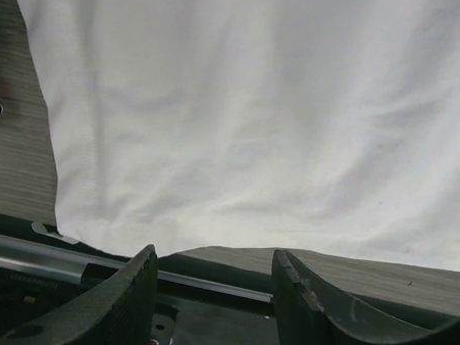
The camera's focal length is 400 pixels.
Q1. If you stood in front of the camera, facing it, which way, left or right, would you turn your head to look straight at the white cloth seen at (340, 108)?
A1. Left.

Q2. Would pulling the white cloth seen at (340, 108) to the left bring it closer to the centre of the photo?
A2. Yes.

